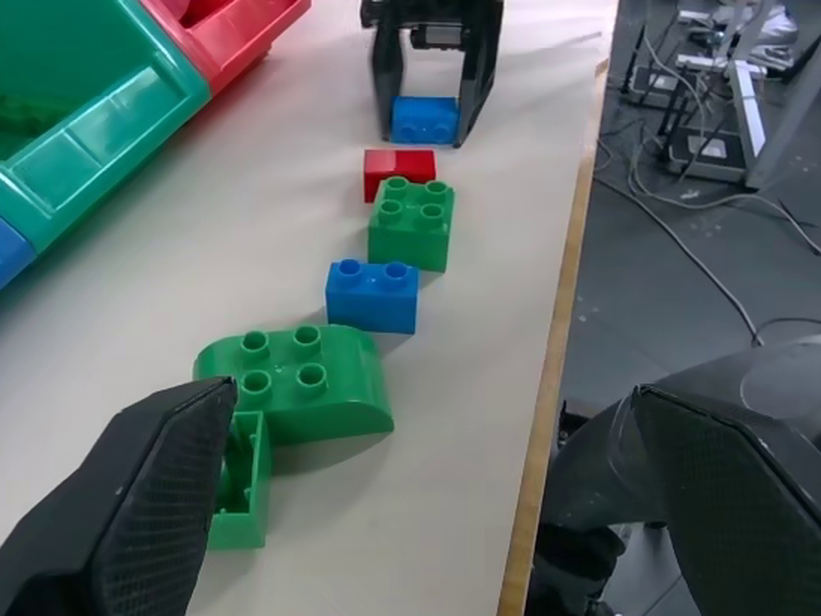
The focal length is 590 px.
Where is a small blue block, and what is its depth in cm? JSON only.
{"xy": [370, 299], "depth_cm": 20.6}
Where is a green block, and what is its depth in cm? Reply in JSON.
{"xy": [411, 221], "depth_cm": 22.9}
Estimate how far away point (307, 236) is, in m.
0.254
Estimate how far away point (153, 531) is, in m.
0.069
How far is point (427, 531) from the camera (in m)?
0.168
